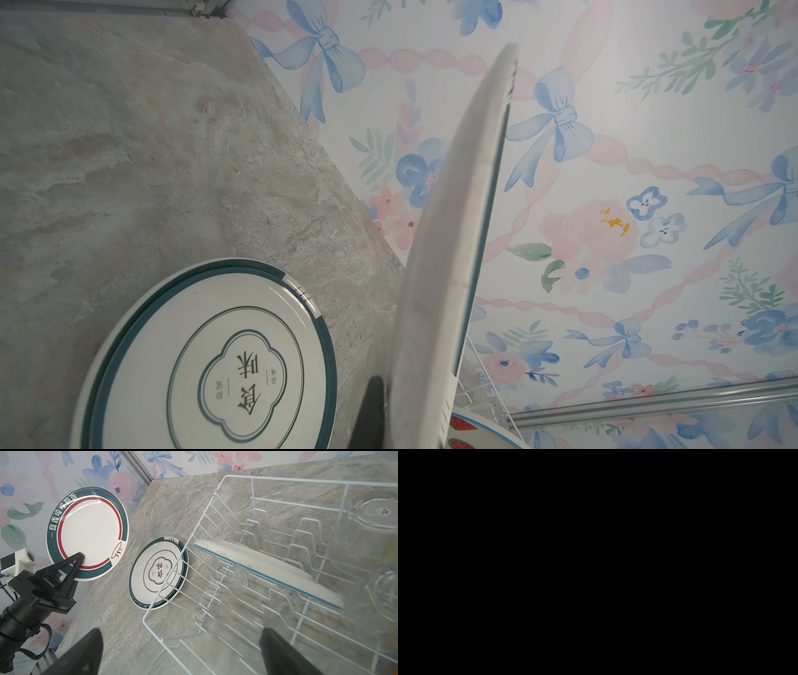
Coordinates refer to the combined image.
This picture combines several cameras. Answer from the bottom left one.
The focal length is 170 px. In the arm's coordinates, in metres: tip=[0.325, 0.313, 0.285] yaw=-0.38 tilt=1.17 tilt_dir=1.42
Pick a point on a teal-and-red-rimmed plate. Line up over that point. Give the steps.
Teal-and-red-rimmed plate: pixel (90, 532)
Where the gripper would land: (255, 663)
Gap right in the image: about -0.257 m
Gap up in the image: about 0.227 m
Image right, in the arm's axes = (cos(yaw), sin(yaw)) = (cos(-0.38), sin(-0.38)) = (0.929, -0.371)
Image up, in the arm's axes = (-sin(yaw), cos(yaw)) = (0.371, 0.929)
Move = gap right * image right + gap up * image up = -0.257 * (0.929, -0.371) + 0.227 * (0.371, 0.929) = (-0.155, 0.306) m
Goal = tip + move = (0.325, 0.313) + (-0.155, 0.306) = (0.170, 0.619) m
Length of the move = sqrt((-0.155)^2 + 0.306^2) = 0.343 m
Lined up before the move (within 0.02 m)? 0.343 >= 0.02, so no
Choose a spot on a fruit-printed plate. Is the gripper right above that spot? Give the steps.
Fruit-printed plate: pixel (265, 568)
Where the gripper would land: (255, 663)
Gap right in the image: about 0.056 m
Gap up in the image: about 0.061 m
Image right, in the arm's axes = (cos(yaw), sin(yaw)) = (cos(-0.38), sin(-0.38)) = (0.929, -0.371)
Image up, in the arm's axes = (-sin(yaw), cos(yaw)) = (0.371, 0.929)
Move = gap right * image right + gap up * image up = 0.056 * (0.929, -0.371) + 0.061 * (0.371, 0.929) = (0.075, 0.036) m
Goal = tip + move = (0.325, 0.313) + (0.075, 0.036) = (0.400, 0.349) m
Length of the move = sqrt(0.075^2 + 0.036^2) = 0.083 m
Lined up (within 0.02 m)? 0.083 >= 0.02, so no
